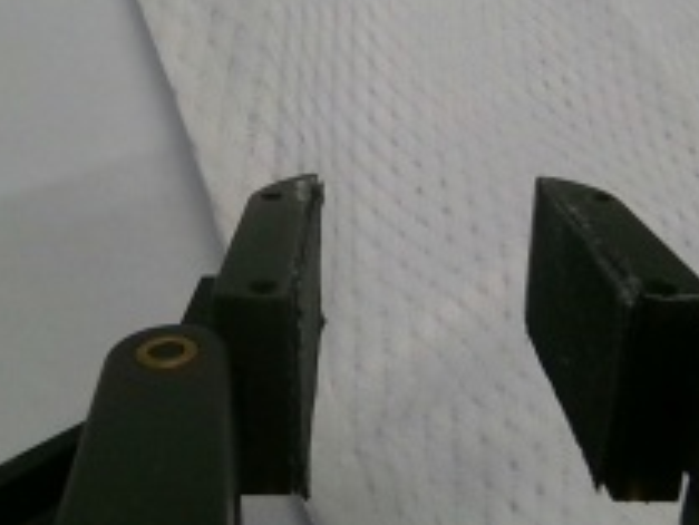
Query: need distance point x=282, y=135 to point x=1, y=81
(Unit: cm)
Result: 5.7
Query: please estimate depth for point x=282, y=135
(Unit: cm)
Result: 16.0
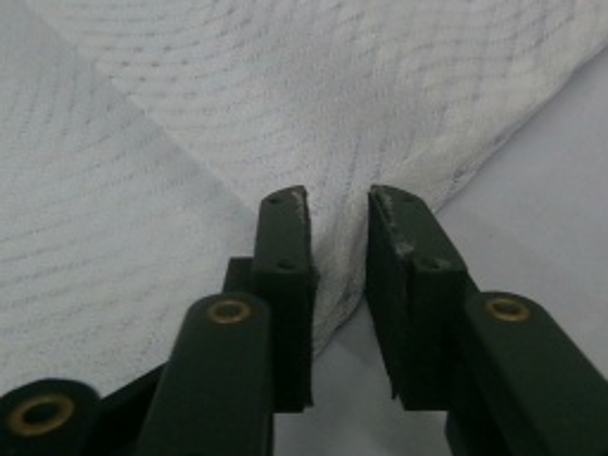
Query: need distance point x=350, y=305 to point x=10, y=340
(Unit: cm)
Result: 6.7
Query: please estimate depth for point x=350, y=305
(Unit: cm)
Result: 9.6
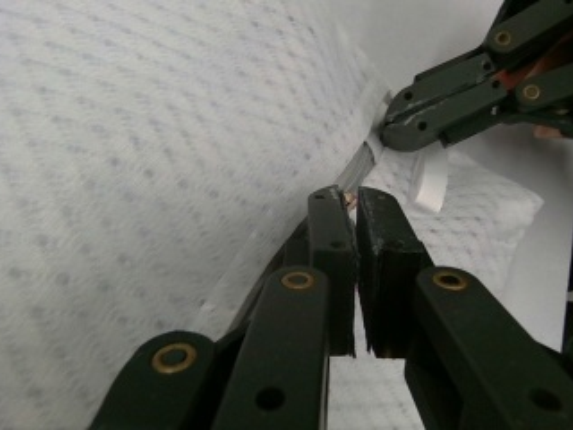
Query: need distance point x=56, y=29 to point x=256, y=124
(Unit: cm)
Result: 5.5
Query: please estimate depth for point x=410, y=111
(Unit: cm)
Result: 13.2
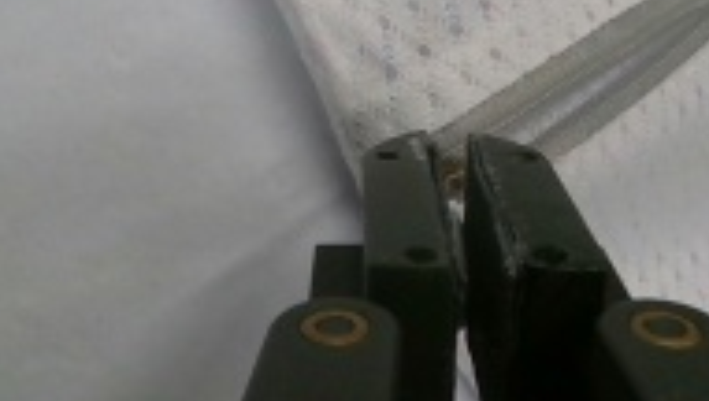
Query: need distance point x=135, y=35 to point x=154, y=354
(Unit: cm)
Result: 4.5
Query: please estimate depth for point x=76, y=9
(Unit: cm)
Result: 11.2
